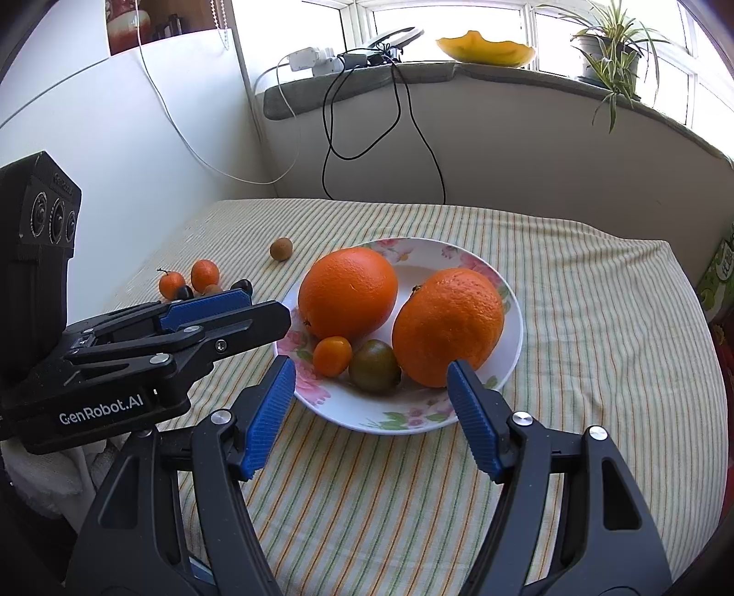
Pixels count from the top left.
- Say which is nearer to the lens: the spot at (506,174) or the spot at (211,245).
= spot at (211,245)
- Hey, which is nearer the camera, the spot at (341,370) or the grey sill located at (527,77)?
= spot at (341,370)
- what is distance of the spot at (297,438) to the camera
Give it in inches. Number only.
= 6.5
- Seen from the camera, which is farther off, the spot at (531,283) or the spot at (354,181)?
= spot at (354,181)
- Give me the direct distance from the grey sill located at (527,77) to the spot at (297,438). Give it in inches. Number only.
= 22.0
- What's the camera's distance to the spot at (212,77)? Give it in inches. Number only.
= 15.8
